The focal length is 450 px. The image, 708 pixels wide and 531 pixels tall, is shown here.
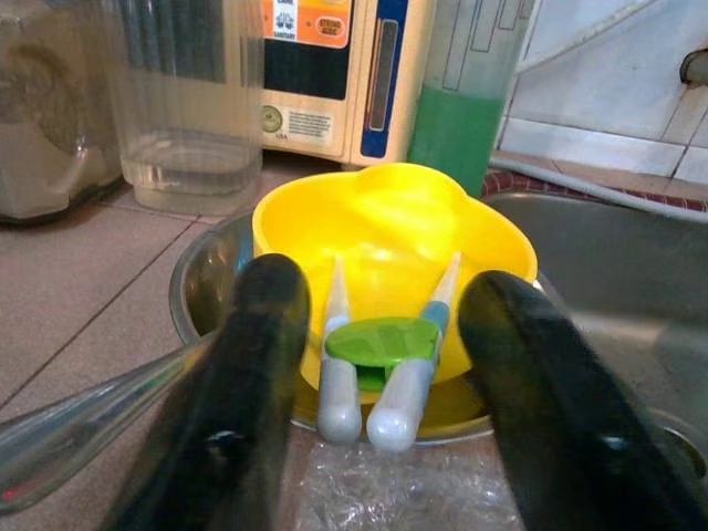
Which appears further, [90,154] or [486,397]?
[90,154]

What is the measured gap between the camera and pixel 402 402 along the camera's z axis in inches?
3.01

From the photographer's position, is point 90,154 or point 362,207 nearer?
point 362,207

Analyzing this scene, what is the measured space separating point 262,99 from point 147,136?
0.085 meters

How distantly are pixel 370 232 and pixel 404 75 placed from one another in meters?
0.134

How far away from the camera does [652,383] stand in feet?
1.420

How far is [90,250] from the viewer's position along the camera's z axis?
0.768 ft

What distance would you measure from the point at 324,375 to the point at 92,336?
13.7 cm

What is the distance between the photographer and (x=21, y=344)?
0.574ft

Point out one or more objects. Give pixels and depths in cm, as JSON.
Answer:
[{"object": "grey-handled utensils", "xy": [403, 405], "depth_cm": 7.5}, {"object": "steel dish", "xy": [199, 290], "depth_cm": 17.4}]

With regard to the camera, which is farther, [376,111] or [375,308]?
[376,111]

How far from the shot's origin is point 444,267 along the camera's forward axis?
207 millimetres

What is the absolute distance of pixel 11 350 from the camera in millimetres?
172

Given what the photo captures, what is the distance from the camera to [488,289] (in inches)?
3.88

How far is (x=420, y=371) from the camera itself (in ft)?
0.286

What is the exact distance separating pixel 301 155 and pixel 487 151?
14.5 centimetres

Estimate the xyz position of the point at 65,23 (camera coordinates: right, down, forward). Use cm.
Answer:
(-13.9, -11.6, 21.1)

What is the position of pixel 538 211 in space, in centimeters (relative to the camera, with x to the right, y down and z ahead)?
(17.1, -5.1, 41.9)
